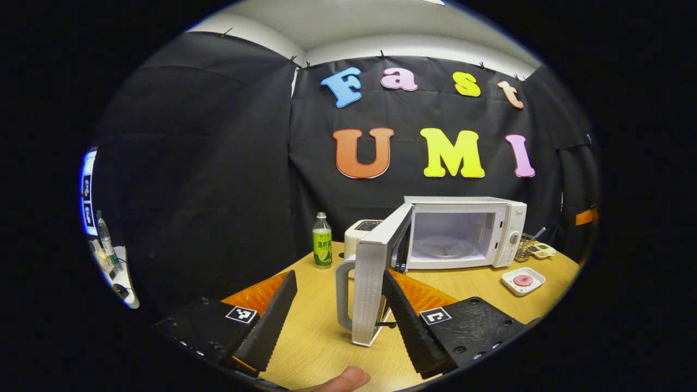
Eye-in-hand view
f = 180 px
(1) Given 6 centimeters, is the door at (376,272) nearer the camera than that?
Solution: Nope
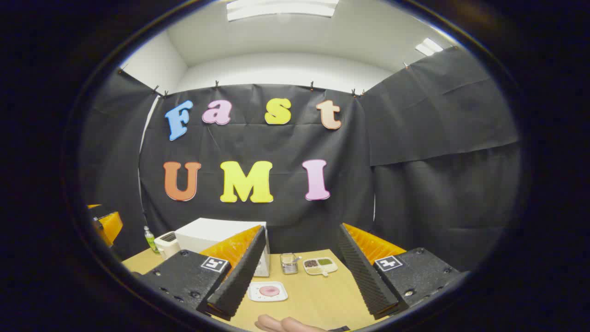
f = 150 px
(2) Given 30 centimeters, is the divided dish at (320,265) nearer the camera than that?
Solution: Nope
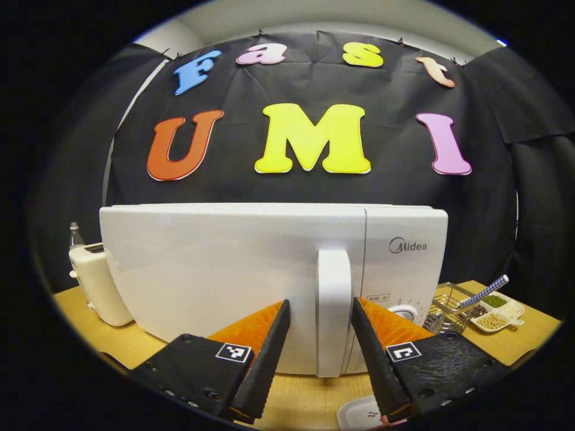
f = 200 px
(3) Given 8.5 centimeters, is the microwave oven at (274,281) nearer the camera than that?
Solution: Nope
